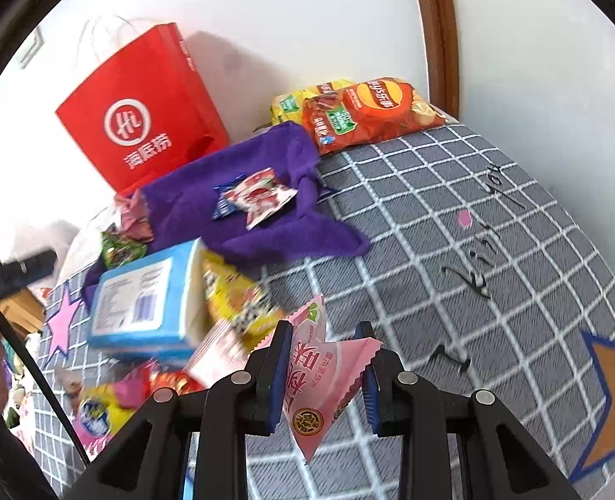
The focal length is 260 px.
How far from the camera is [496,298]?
0.526ft

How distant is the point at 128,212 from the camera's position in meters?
0.305

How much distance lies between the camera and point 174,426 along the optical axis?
0.181 ft

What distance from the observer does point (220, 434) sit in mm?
53

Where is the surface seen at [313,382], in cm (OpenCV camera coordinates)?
(0.2, 5.3, 9.5)

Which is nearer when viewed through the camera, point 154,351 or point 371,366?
point 371,366

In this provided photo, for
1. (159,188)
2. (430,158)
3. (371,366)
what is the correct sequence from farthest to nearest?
1. (159,188)
2. (430,158)
3. (371,366)

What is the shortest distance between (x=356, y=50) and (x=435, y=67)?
18.0 centimetres

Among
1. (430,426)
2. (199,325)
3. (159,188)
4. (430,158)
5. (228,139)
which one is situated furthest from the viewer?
(228,139)

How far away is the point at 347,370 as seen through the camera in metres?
0.096

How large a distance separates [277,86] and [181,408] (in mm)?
522

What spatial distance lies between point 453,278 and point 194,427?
19.8 centimetres

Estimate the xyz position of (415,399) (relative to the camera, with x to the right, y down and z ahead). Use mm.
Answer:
(31, 44, 62)

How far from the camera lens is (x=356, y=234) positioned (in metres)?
0.227

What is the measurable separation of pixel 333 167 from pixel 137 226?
288 millimetres

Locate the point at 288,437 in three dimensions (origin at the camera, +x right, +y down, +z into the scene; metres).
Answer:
(-0.015, 0.128, 0.144)

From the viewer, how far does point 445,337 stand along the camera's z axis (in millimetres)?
157

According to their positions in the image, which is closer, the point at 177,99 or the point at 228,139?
the point at 177,99

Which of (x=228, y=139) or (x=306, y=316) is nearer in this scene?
(x=306, y=316)

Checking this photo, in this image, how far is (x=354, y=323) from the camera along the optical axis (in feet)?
0.611

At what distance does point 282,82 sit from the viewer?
42.9cm

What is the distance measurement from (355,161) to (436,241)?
15.3 centimetres

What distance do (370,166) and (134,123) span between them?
0.361 metres
